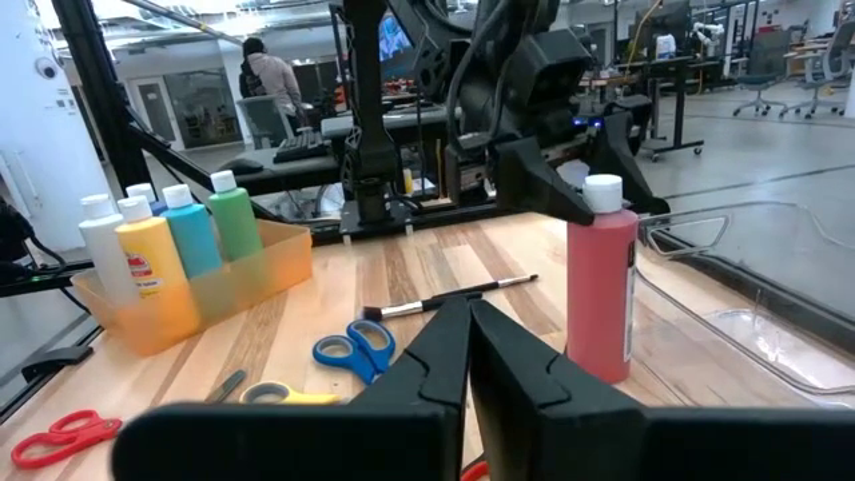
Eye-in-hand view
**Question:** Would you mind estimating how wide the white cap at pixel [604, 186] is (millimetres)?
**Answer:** 26 millimeters

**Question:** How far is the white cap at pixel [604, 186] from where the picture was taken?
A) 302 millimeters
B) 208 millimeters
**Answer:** A)

